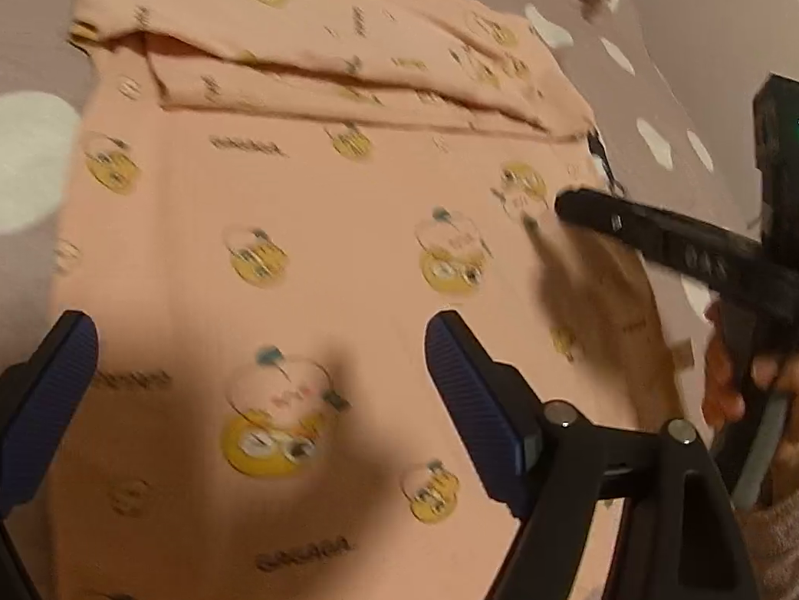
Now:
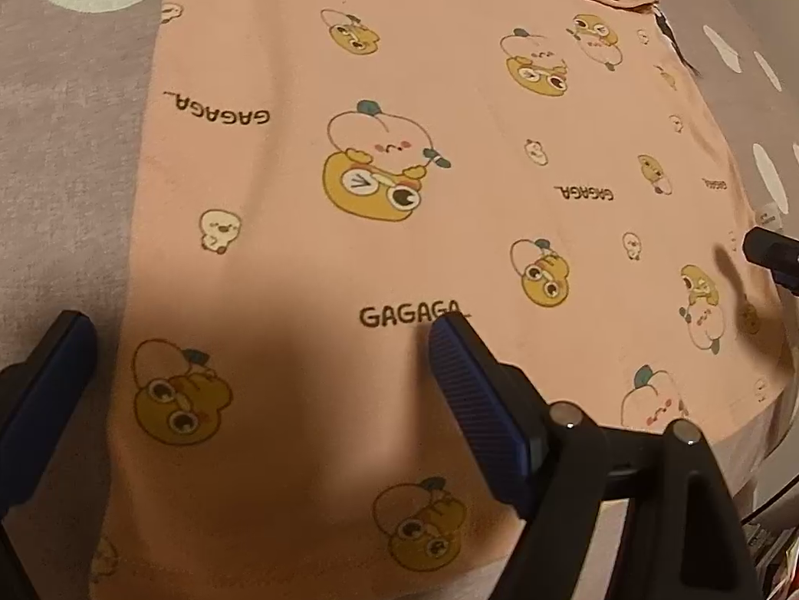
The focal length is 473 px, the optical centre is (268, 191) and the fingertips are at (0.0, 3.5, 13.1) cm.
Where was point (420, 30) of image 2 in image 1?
[330, 237]
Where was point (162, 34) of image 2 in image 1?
[57, 286]
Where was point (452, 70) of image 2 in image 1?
[360, 286]
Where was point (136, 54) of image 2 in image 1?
[33, 303]
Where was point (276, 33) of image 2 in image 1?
[176, 269]
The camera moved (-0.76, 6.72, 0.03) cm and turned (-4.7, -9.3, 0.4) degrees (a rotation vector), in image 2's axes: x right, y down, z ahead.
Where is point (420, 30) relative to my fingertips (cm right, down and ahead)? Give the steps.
Same point in image 1: (330, 237)
Lens distortion: too large to triangulate
Depth by eye ≈ 17.4 cm
Right of the camera ≈ 6.1 cm
Down from the camera ≈ -6.4 cm
From the fingertips = (right, down, depth) − fingertips = (6.1, -6.4, 17.4) − (0.0, 3.5, 13.1) = (6.1, -9.9, 4.3) cm
Between the fingers? no
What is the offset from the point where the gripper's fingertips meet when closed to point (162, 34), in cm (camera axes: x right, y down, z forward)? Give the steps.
Same point in image 1: (57, 286)
Lens distortion: too large to triangulate
Depth by eye ≈ 14.1 cm
Right of the camera ≈ -3.3 cm
Down from the camera ≈ -5.0 cm
From the fingertips = (right, down, depth) − fingertips = (-3.3, -5.0, 14.1) − (0.0, 3.5, 13.1) = (-3.3, -8.5, 1.0) cm
Between the fingers? no
